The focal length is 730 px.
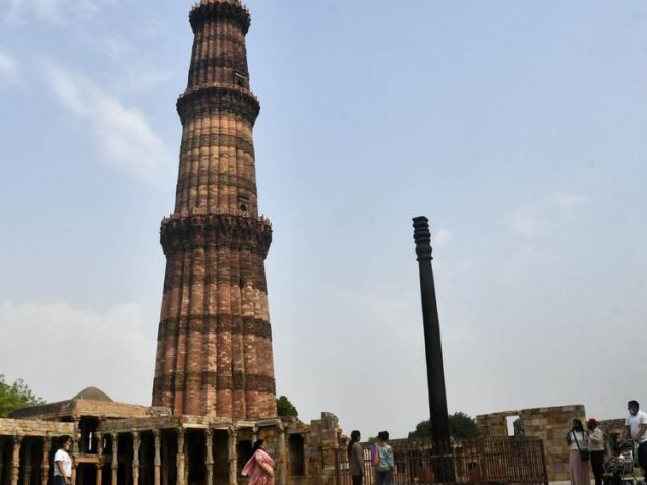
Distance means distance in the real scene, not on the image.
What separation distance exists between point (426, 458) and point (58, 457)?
5402mm

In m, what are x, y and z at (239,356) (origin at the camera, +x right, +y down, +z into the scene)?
(-3.95, 5.33, 34.22)

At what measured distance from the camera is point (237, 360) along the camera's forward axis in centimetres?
3409

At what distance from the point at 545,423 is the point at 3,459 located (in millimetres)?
22929

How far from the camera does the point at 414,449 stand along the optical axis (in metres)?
11.3

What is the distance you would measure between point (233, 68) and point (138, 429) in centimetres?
1986

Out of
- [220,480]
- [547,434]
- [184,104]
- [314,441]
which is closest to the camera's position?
[547,434]

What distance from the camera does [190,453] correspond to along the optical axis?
31.4m

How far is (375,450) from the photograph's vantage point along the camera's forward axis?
11.4 metres

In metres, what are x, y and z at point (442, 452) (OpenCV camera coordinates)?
(1.76, 3.15, 11.11)

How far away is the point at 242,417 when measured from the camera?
33.3m

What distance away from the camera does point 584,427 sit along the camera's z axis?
13034 millimetres

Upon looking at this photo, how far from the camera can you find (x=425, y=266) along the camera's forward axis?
1212 centimetres

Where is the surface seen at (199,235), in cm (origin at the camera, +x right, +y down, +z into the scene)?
(-602, -35, 3531)

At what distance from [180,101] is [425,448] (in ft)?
101

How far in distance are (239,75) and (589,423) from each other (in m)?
31.5

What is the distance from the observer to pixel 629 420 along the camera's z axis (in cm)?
1052

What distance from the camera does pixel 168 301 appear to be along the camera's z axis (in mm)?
35382

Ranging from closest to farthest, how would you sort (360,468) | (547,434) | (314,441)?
(360,468) < (547,434) < (314,441)

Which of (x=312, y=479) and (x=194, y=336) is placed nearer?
(x=312, y=479)

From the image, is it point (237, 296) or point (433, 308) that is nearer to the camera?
point (433, 308)

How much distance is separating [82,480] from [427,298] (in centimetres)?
2448

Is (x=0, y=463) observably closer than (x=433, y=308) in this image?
No
